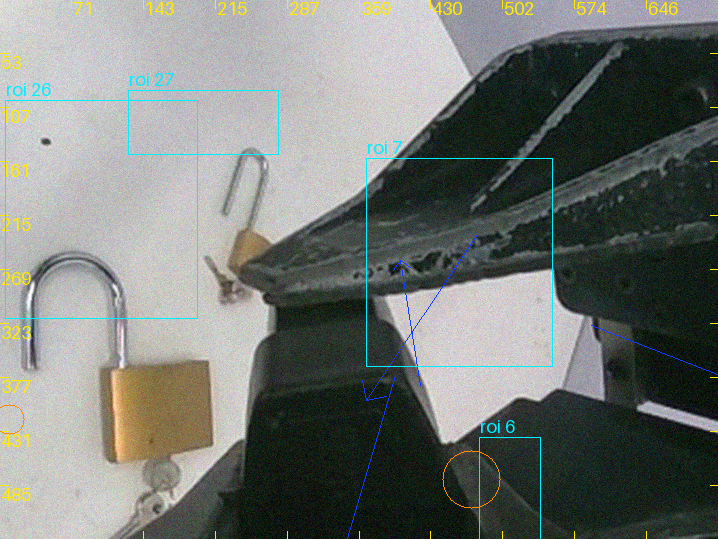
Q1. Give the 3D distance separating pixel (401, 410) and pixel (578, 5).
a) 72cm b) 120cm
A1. a

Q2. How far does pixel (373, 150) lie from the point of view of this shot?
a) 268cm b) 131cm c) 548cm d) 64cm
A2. d

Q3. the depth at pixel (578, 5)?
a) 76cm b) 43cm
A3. a

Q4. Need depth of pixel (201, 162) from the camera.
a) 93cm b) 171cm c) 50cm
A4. c

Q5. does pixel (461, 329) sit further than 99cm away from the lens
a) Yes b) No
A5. b

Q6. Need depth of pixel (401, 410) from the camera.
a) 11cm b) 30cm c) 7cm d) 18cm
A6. a

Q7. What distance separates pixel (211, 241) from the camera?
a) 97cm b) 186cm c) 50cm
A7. c

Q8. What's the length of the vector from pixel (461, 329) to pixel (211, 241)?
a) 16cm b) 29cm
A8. b

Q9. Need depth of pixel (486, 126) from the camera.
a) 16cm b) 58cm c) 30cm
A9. a

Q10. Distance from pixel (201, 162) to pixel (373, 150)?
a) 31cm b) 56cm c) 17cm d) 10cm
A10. c

